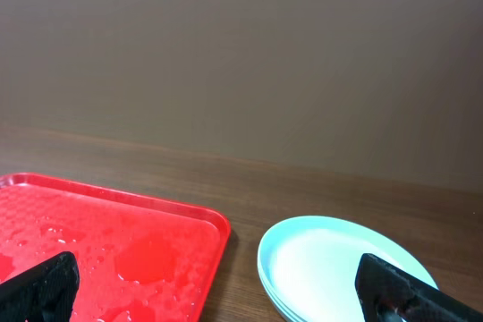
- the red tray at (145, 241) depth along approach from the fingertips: 0.22 metres
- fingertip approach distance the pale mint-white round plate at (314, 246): 0.22 metres
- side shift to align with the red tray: left by 0.09 metres
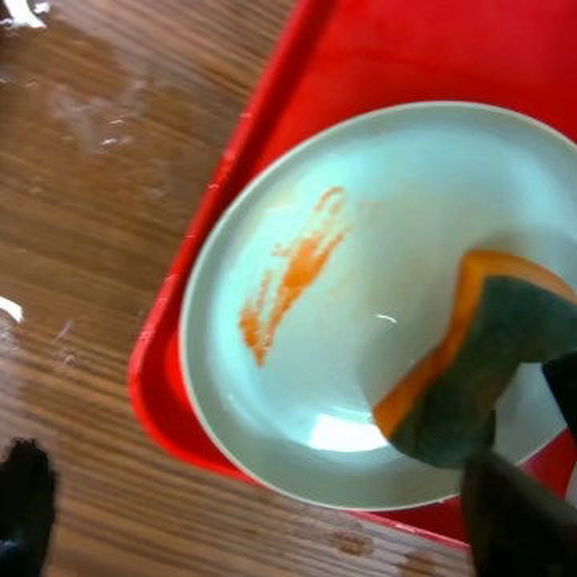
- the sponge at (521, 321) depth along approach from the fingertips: 0.10 metres
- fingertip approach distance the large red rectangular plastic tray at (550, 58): 0.14 metres
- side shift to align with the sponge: right by 0.10 metres
